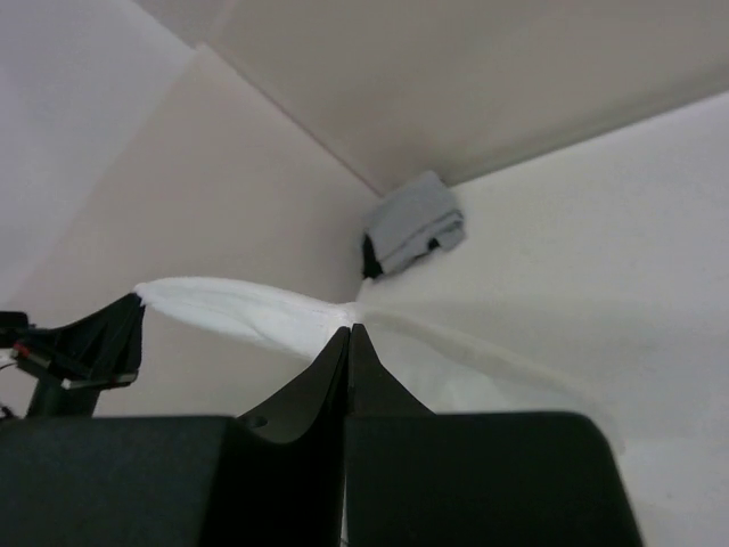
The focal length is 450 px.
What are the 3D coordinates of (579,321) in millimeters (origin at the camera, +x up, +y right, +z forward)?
(-57, 272, 569)

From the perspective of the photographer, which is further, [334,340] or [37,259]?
[37,259]

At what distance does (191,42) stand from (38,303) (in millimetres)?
580

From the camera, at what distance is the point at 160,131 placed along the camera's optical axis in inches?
33.30

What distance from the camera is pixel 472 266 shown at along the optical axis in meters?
0.780

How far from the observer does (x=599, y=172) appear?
0.674 metres

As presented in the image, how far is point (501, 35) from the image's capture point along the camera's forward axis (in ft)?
2.172

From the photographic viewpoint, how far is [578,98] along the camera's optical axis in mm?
708

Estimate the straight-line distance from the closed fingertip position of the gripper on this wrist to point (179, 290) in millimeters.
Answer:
267

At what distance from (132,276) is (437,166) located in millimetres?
653

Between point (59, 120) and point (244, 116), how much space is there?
1.123ft

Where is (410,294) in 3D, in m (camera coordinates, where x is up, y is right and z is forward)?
(-0.033, 0.085, 0.871)

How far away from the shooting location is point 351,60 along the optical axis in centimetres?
81.2

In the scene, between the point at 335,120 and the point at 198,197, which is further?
the point at 335,120

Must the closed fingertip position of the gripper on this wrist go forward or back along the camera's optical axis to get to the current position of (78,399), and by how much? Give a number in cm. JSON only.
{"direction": "forward", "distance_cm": 28.1}

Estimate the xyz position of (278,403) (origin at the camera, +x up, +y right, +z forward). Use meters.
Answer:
(-0.024, -0.017, 0.085)

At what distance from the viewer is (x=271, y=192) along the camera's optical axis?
988mm

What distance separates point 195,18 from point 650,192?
0.843m

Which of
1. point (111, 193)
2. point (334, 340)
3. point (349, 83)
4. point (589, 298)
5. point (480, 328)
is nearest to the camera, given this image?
point (334, 340)

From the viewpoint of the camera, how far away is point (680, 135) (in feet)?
1.975

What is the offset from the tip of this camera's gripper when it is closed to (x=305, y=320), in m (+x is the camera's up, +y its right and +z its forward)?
(-0.006, -0.030, 0.111)

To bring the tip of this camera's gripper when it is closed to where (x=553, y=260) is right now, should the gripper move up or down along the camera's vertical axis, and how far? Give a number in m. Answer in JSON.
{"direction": "up", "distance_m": 0.044}

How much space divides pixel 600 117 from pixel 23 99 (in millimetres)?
939

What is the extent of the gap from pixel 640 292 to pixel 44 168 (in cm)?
89.9

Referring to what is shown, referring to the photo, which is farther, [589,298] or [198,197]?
[198,197]

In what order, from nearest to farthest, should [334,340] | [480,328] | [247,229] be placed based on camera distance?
[334,340] → [480,328] → [247,229]

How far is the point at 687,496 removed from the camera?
39.8 centimetres
